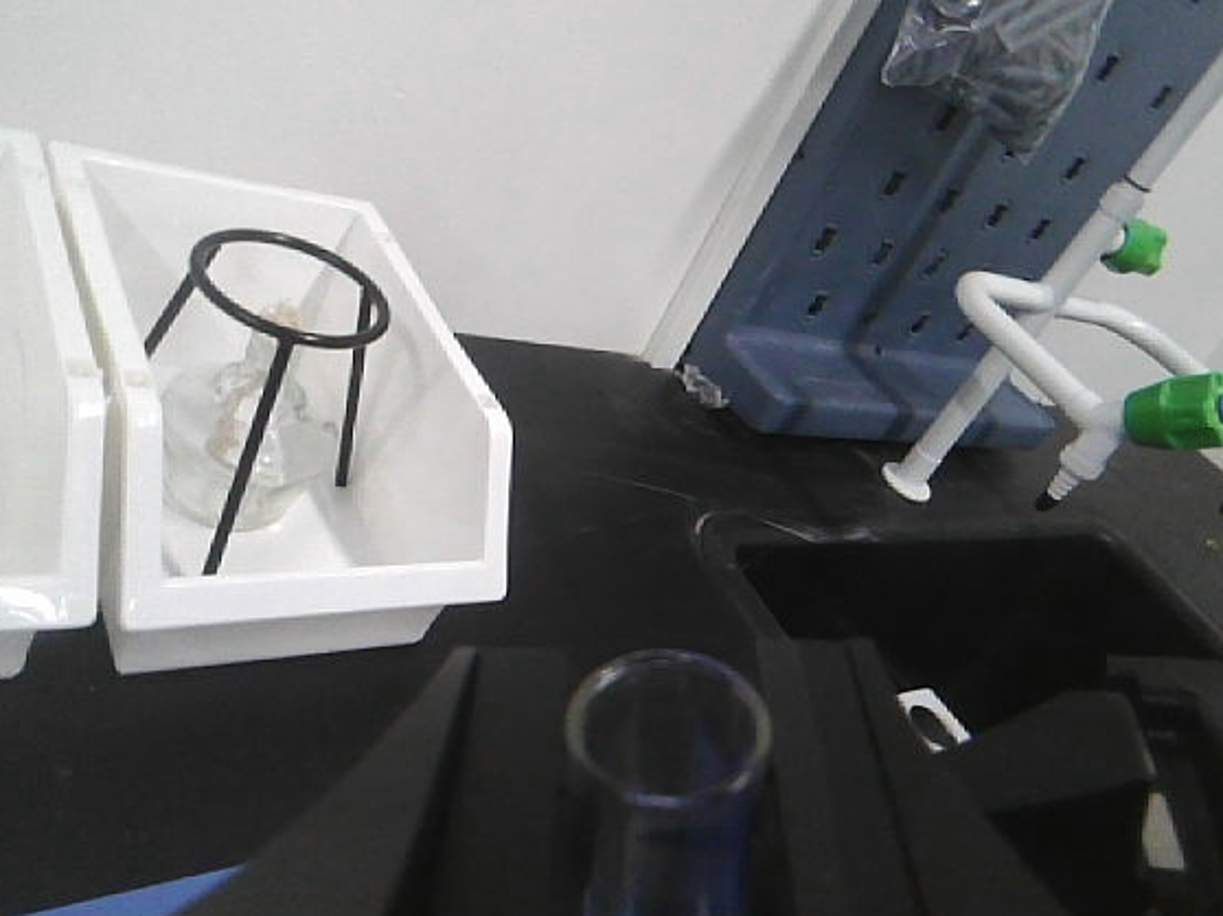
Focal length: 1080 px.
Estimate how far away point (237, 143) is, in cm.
59.3
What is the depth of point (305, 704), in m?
0.451
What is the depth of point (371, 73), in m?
0.603
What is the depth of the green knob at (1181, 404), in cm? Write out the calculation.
Actual span ≈ 3.9 cm
Edge pixels: (1181, 378), (1181, 448)
Span in pixels = 448 - 378 = 70 px
Distance from the camera = focal length × actual span / span in pixels = 1080 × 3.9 / 70 = 60.2 cm
